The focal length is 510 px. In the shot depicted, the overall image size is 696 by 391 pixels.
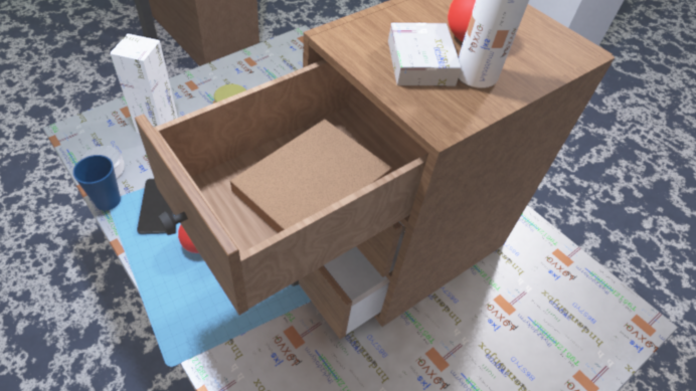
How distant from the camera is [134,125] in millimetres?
1128

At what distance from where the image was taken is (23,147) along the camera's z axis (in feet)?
6.455

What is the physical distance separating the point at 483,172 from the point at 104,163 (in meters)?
0.723

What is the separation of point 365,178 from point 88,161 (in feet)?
1.980

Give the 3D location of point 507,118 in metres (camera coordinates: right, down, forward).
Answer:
(0.185, -0.090, 0.607)

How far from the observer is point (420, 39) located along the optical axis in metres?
0.636

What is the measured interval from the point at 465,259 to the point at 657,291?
1229 mm

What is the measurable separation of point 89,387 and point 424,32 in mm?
1377

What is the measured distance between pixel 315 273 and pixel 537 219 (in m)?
0.525

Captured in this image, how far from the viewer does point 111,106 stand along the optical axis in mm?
1196

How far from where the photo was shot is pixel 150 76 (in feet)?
3.322

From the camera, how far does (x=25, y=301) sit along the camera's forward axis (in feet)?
5.139

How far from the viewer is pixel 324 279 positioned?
796 mm

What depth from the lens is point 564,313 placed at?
95.4cm

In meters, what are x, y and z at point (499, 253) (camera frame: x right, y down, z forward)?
(0.297, 0.115, 1.023)

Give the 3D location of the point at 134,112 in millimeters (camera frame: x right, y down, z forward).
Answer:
(-472, -184, 1094)

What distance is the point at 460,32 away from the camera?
2.161ft

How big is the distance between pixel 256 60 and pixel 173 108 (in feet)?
0.991
